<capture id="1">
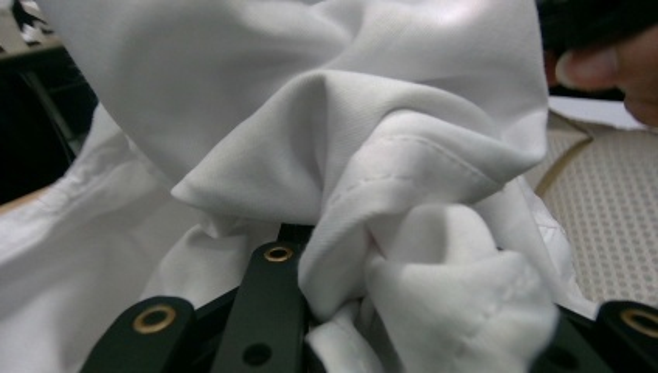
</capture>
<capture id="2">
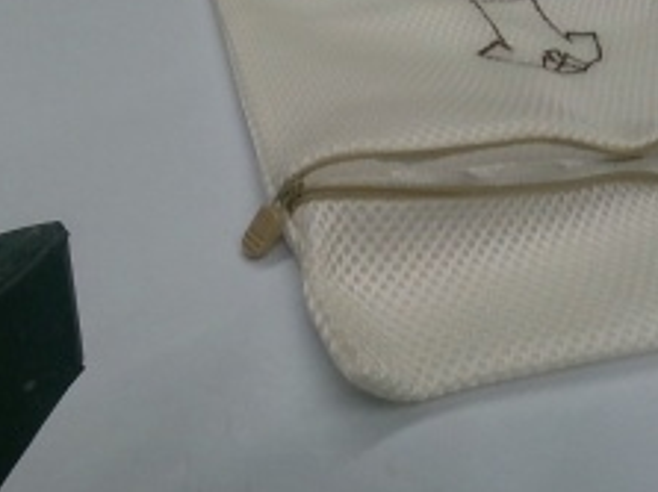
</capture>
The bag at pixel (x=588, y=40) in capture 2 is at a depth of 29.2 centimetres.
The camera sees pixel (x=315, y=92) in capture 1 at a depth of 7.9 centimetres.
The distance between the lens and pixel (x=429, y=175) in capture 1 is 6.6 centimetres.
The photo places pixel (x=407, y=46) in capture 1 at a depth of 7.7 centimetres.
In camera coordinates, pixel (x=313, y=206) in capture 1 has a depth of 8.9 centimetres.
